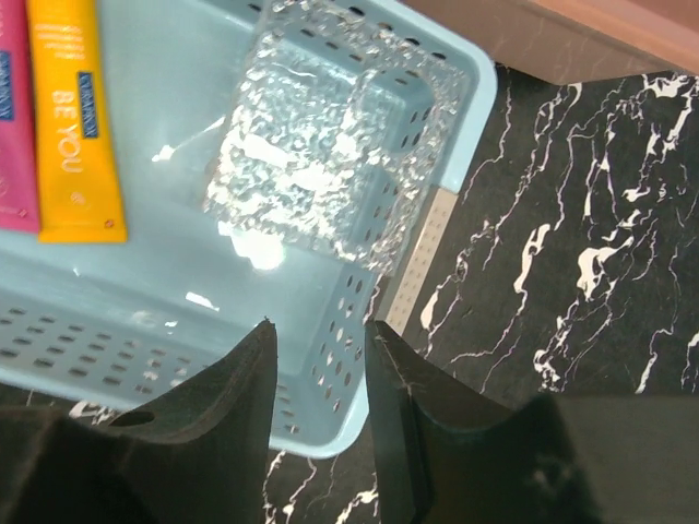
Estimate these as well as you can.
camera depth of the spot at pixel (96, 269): 26.4cm
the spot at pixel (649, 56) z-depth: 22.1cm
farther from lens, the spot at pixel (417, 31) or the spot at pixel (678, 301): the spot at pixel (678, 301)
